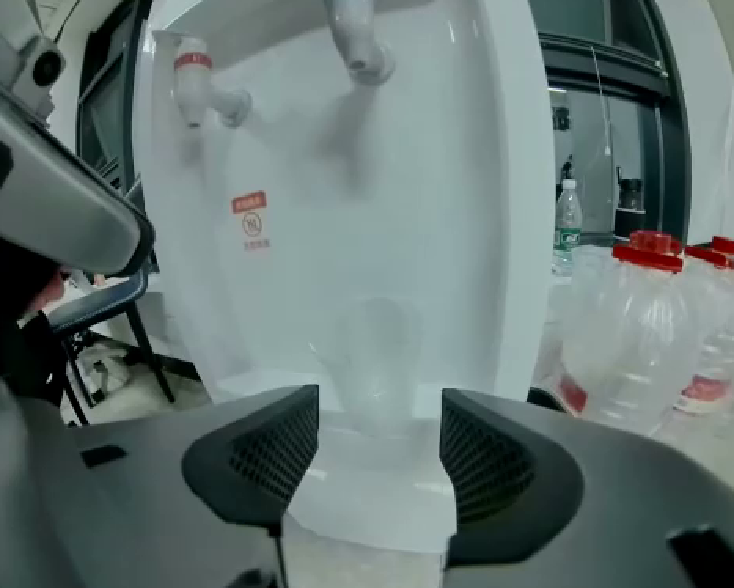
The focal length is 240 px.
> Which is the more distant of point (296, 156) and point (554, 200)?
point (296, 156)
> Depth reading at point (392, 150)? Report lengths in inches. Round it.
5 inches
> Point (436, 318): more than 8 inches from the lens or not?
no
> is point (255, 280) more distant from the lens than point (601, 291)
no
